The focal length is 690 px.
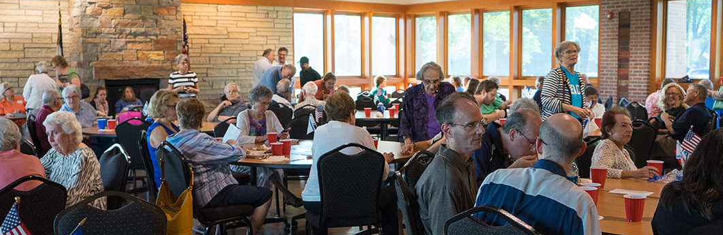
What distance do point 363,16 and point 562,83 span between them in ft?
33.4

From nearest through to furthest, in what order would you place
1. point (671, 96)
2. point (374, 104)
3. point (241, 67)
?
point (671, 96)
point (374, 104)
point (241, 67)

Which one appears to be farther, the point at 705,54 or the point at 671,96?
the point at 705,54

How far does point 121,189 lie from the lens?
3.90 metres

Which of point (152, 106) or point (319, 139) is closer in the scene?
point (319, 139)

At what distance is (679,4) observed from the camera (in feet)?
38.9

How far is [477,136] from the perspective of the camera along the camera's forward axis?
114 inches

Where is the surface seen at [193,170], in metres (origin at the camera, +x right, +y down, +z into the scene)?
(-1.06, 0.33, 4.40)

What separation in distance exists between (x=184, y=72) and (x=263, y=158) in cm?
602

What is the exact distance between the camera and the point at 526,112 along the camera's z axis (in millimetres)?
3015

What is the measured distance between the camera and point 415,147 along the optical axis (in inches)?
202

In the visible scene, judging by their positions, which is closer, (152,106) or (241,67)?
(152,106)

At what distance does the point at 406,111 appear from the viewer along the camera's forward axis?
547 cm

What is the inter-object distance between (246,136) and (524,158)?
2.92 m

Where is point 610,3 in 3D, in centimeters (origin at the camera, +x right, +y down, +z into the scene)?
(438, -201, 1220)

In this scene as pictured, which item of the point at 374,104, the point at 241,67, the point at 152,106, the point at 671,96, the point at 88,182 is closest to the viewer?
the point at 88,182

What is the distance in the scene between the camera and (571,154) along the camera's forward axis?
2276mm

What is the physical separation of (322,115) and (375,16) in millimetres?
9052

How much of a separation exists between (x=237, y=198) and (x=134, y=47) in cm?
709

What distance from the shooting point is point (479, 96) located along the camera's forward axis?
774 centimetres

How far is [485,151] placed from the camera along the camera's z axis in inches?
155

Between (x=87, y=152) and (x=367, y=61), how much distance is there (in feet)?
39.3

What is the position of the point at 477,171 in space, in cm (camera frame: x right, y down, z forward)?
(66, 31, 397)
